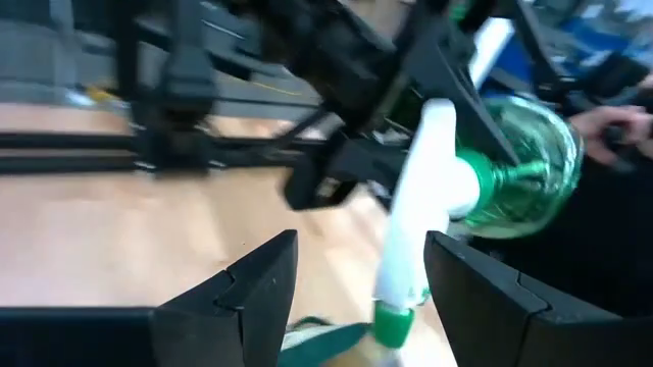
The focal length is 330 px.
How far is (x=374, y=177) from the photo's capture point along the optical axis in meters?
0.21

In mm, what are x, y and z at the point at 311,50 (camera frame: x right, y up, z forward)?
(-12, 90, 219)

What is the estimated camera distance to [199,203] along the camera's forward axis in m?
0.49

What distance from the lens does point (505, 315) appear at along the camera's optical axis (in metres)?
0.07

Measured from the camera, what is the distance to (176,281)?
1.259 feet

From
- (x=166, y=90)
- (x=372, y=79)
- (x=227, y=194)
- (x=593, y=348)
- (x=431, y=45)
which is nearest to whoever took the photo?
(x=593, y=348)

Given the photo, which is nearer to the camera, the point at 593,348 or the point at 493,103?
the point at 593,348

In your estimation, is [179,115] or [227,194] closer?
[179,115]

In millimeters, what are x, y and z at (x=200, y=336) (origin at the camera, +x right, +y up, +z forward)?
(-17, -20, 44)

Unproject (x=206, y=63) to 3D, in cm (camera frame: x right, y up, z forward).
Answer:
(-17.0, 17.0, 45.5)

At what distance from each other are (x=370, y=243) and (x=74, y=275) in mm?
401

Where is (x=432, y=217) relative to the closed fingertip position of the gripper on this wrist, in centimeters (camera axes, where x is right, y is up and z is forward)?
(3.8, 0.4, 4.6)

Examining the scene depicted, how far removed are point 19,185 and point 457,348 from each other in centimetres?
53.7

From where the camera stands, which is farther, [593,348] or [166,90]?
[166,90]

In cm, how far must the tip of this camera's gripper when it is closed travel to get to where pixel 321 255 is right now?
39.8

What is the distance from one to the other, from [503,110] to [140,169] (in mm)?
497

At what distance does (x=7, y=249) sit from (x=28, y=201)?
2.97 inches

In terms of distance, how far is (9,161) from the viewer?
421 millimetres

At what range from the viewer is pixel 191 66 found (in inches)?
17.38

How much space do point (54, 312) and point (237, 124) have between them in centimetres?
69.3

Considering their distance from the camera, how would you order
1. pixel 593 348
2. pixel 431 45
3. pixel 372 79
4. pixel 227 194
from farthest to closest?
pixel 227 194 → pixel 372 79 → pixel 431 45 → pixel 593 348

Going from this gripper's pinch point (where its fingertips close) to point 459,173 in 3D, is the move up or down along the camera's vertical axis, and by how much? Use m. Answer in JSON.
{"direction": "up", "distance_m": 0.026}

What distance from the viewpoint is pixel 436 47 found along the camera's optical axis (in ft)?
0.58

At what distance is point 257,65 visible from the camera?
0.86m

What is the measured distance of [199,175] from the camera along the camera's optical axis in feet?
1.78

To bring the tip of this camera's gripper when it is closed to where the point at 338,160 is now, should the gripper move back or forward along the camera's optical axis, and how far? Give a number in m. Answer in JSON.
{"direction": "forward", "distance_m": 0.102}

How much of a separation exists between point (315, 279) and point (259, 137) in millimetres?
327
